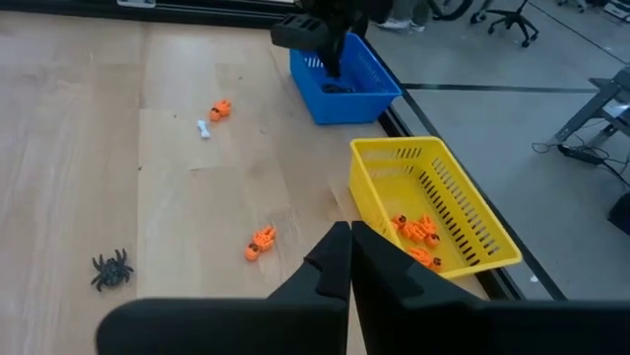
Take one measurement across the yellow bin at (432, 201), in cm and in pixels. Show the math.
Real size ≈ 15.3 cm
Edges: (374, 138), (468, 274)
Apparent size = √((468 - 374)² + (274 - 138)²) = 165 px
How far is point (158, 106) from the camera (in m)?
0.374
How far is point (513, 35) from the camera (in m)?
3.460
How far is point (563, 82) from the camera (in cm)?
292.3
